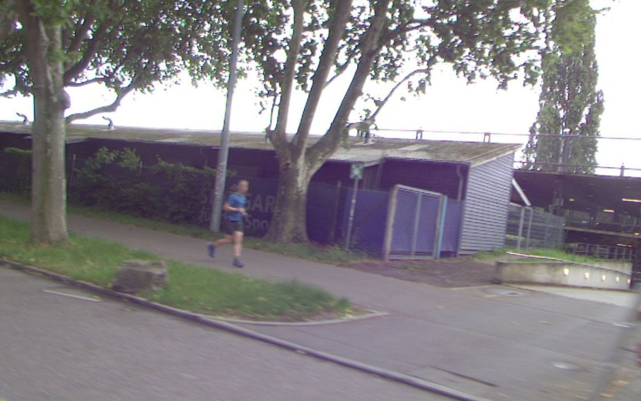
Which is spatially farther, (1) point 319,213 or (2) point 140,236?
(1) point 319,213

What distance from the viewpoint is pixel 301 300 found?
31.3 feet

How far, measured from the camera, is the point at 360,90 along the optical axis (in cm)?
2011

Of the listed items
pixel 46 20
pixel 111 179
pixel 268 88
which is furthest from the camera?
pixel 111 179

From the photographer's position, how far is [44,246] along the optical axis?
12.9m

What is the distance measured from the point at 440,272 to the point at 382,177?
7.75 m

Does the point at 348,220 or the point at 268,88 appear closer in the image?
the point at 348,220

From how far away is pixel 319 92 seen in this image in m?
18.5

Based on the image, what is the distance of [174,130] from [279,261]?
25.3m

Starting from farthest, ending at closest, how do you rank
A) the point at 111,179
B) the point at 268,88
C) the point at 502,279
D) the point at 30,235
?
the point at 111,179 > the point at 268,88 > the point at 502,279 > the point at 30,235

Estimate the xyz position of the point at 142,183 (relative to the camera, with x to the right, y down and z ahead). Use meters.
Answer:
(-7.14, -0.65, 25.33)

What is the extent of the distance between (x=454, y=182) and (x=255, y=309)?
14278mm

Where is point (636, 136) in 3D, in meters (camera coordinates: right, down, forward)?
(17.17, -3.38, 30.08)

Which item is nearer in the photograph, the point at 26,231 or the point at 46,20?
the point at 46,20

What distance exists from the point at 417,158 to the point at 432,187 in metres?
1.20

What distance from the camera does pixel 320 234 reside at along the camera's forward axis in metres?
19.2

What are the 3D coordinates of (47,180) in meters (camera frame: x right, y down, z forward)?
(-5.49, -0.38, 12.99)

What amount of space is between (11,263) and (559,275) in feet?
52.4

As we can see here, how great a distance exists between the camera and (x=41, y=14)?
11.6 meters

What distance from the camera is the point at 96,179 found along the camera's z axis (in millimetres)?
25566

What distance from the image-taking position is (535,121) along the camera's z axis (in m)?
64.9

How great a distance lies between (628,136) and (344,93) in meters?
19.1

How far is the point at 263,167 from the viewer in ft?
91.9
